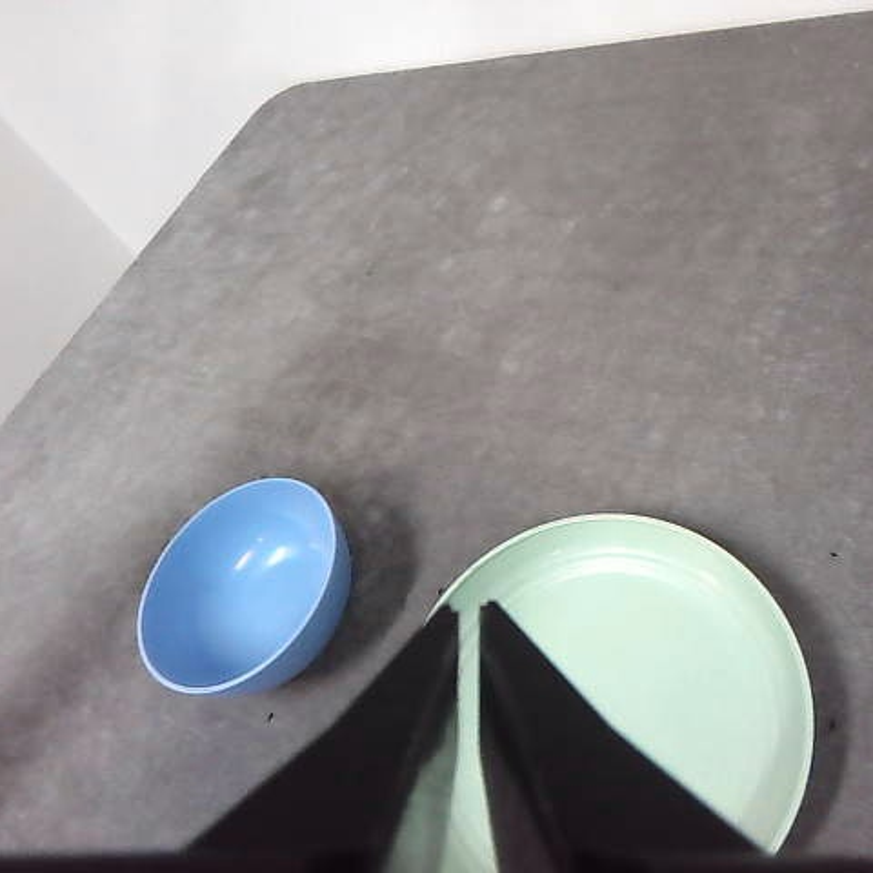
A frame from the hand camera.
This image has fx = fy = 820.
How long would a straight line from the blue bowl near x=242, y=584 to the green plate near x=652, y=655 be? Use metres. 0.267 metres
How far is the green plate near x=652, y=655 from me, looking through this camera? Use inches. 16.0 inches
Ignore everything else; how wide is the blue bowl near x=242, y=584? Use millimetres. 132 millimetres
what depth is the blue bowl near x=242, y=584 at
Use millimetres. 530 millimetres
